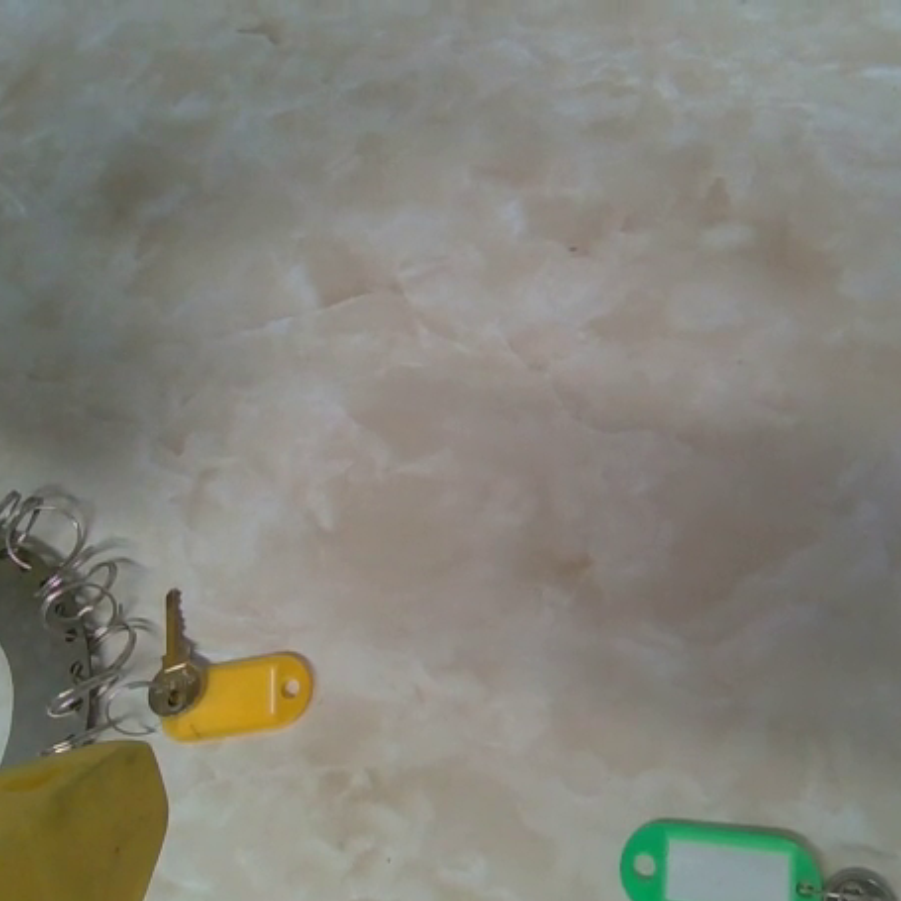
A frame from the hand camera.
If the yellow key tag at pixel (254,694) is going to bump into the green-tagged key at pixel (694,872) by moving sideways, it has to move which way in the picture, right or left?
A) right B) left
A) right
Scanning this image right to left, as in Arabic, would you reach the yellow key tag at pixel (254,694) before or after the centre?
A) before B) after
B) after
